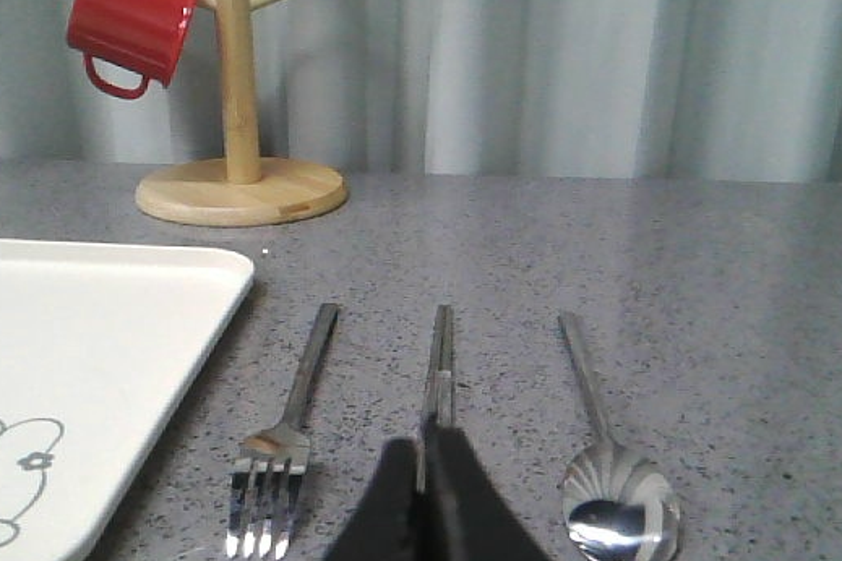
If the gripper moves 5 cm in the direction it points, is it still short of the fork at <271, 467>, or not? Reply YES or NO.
YES

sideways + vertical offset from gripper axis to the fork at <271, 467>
It's 0.050 m to the left and 0.081 m down.

